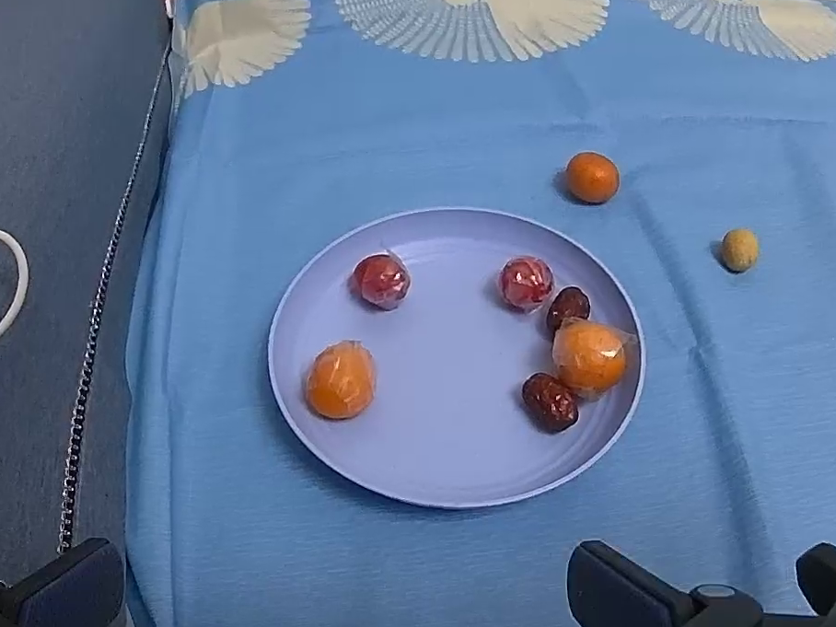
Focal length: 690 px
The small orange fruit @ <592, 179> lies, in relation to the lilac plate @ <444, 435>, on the right side of it in the image.
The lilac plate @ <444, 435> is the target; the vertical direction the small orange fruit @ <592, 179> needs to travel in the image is down.
